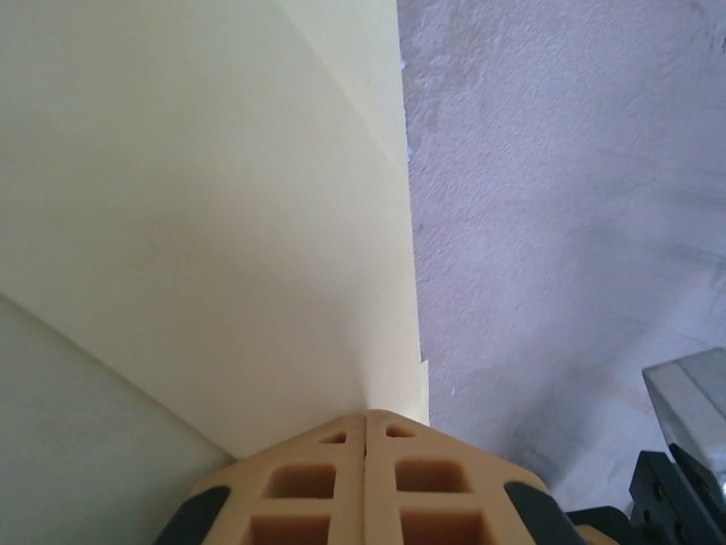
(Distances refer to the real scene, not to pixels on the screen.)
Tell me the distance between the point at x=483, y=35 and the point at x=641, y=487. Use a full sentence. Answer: Between the point at x=483, y=35 and the point at x=641, y=487, the distance is 17.9 centimeters.
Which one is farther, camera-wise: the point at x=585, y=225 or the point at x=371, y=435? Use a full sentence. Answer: Of the point at x=585, y=225 and the point at x=371, y=435, the more remote from the camera is the point at x=585, y=225.
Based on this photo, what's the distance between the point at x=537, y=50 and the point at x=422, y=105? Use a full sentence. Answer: A string stretched from the point at x=537, y=50 to the point at x=422, y=105 would measure 3.7 centimeters.
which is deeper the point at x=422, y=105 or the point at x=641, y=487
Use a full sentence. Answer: Depth comparison of the point at x=422, y=105 and the point at x=641, y=487: the farther is the point at x=641, y=487.
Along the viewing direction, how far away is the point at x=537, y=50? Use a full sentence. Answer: Along the camera's viewing axis, the point at x=537, y=50 is 9.6 centimeters out.
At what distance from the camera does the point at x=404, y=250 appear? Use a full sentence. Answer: In this image, the depth of the point at x=404, y=250 is roughly 8.7 centimeters.
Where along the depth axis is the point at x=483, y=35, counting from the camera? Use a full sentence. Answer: Along the camera's viewing axis, the point at x=483, y=35 is 8.3 centimeters out.
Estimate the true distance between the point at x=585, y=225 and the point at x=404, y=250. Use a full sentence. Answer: As the crow flies, the point at x=585, y=225 to the point at x=404, y=250 is 8.4 centimeters.
